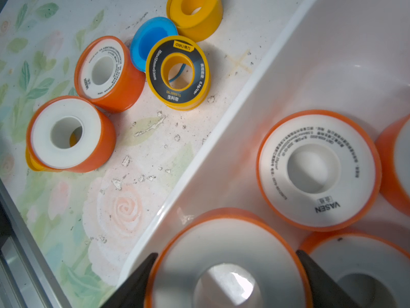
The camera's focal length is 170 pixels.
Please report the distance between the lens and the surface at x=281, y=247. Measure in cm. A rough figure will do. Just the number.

7

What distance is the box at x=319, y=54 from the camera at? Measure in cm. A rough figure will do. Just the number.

12

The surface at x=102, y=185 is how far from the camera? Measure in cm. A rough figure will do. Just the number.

21

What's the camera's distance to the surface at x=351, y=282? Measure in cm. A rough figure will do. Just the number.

10

